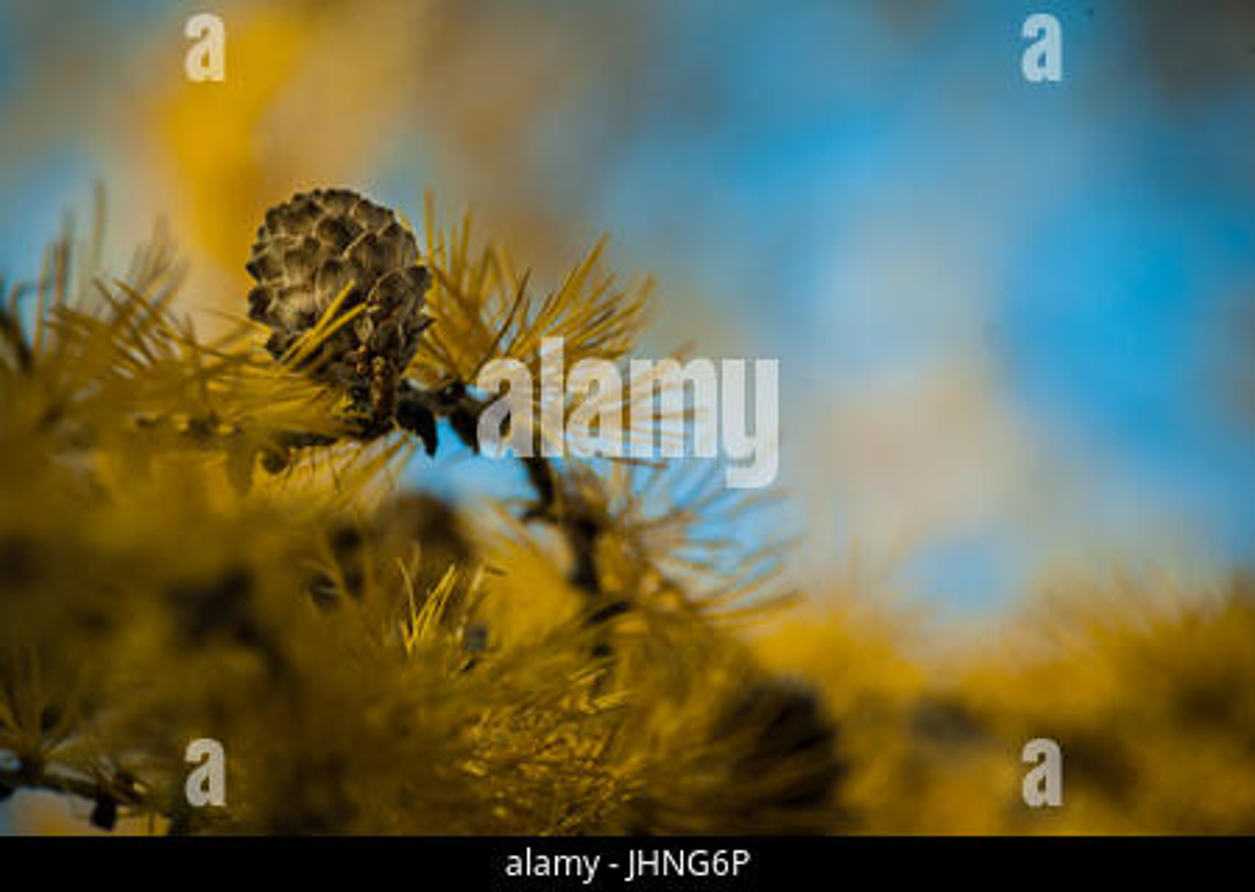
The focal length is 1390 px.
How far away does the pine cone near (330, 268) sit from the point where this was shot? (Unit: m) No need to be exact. The depth is 0.17 m.
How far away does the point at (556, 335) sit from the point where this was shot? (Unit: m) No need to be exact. The depth is 0.21 m.
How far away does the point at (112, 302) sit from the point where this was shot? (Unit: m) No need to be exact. The depth is 0.15 m.
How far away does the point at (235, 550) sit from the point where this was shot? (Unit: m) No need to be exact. The depth is 0.14 m.
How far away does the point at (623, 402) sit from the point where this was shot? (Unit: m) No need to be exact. The depth is 0.22 m.
